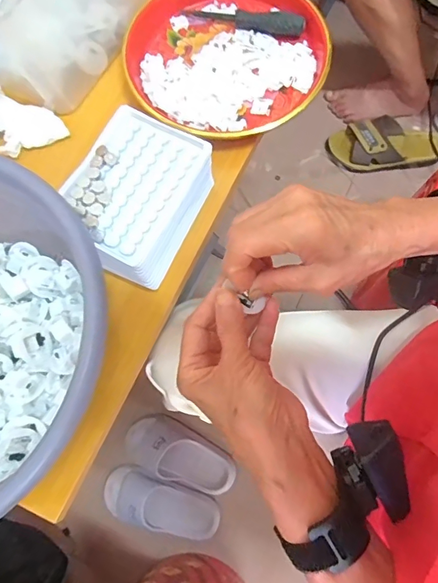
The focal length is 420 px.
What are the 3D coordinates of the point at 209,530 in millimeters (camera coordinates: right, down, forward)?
(-13, 459, 812)

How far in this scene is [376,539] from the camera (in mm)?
272

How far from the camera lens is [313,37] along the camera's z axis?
0.482 metres

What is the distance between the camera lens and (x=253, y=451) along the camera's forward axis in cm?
24.9

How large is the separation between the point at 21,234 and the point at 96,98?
182 mm

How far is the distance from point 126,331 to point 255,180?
2.233 feet

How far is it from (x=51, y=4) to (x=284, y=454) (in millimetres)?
546

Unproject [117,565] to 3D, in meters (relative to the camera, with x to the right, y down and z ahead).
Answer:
(-0.193, 0.535, 0.846)

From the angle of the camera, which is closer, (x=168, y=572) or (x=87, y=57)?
(x=87, y=57)

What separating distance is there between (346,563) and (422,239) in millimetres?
209

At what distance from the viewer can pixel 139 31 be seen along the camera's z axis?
48.4 centimetres

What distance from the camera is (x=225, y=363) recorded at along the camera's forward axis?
264 millimetres

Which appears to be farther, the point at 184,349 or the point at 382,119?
the point at 382,119

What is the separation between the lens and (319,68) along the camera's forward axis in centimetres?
46.6

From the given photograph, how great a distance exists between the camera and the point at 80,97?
497mm

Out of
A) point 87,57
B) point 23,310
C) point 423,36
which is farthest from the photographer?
point 423,36

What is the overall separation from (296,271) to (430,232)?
9.4 centimetres

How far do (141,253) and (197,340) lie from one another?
0.372 feet

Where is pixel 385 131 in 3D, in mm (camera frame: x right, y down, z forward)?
(390, -374, 949)

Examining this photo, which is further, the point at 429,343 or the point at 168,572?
the point at 168,572

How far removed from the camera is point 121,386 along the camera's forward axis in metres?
0.443

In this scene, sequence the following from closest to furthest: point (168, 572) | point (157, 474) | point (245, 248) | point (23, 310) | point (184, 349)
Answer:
point (245, 248), point (184, 349), point (23, 310), point (168, 572), point (157, 474)

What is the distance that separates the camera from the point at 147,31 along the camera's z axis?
491mm
